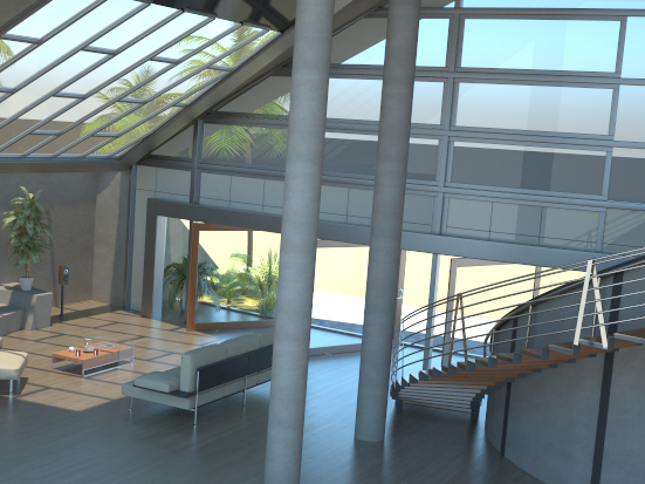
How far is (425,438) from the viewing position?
13.2 meters

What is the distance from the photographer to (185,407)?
12.9m

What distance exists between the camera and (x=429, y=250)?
53.7ft

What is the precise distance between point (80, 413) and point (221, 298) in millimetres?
6168

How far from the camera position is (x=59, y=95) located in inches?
583

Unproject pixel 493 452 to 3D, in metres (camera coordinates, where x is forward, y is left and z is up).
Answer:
(12.88, -2.10, -2.59)

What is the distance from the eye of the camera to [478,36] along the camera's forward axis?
16.1 m

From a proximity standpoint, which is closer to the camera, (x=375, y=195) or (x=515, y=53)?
(x=375, y=195)

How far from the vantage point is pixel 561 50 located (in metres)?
15.6

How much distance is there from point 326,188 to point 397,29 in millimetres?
5408

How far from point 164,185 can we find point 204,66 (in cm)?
398

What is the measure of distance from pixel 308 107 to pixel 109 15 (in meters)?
3.80

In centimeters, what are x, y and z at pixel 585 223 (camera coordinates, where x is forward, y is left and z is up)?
(1565, -388, 27)

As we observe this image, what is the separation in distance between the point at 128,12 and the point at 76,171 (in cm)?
639

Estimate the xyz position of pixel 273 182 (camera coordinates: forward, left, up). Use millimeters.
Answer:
(18059, 859, 1037)

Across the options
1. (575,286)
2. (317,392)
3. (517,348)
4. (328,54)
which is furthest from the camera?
(317,392)

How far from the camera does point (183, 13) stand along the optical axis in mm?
13654

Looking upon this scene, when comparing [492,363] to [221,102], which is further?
[221,102]

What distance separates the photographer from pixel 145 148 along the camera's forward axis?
1916 cm

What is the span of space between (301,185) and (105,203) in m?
11.0

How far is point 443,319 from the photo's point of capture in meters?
21.8

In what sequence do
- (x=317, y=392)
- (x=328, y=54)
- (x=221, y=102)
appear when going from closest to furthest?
(x=328, y=54) < (x=317, y=392) < (x=221, y=102)
